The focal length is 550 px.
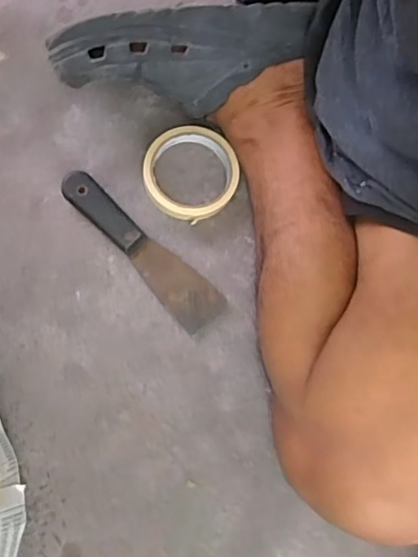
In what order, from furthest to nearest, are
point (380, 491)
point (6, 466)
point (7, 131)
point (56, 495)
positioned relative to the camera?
point (7, 131) > point (56, 495) > point (6, 466) > point (380, 491)

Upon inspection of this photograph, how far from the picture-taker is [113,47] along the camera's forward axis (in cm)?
47.1

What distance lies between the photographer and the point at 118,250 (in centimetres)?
54.1

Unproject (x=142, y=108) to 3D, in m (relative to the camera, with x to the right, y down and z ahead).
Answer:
(-0.073, -0.181, 0.570)

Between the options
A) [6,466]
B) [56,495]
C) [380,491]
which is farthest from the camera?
[56,495]

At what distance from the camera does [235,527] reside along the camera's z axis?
1.657 ft

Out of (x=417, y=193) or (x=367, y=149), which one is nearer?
(x=417, y=193)

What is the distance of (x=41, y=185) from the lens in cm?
54.6

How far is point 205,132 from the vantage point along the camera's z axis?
1.828ft

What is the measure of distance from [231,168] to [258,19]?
0.457ft

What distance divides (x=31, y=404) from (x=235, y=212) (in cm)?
27.1

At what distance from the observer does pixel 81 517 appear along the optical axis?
0.490m

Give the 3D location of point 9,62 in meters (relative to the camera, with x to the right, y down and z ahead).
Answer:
(-0.216, -0.235, 0.562)

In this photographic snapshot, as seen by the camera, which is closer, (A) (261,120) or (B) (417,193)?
(B) (417,193)

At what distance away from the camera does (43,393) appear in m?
0.505

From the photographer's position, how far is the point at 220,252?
555 millimetres

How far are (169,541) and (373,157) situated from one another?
369 mm

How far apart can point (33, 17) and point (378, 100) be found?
0.388 m

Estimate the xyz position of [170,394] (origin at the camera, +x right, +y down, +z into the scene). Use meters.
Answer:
(-0.039, 0.107, 0.520)

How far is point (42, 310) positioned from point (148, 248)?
119mm

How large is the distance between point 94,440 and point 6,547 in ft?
0.382

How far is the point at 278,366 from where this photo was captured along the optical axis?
446 millimetres

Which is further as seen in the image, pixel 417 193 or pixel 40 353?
pixel 40 353
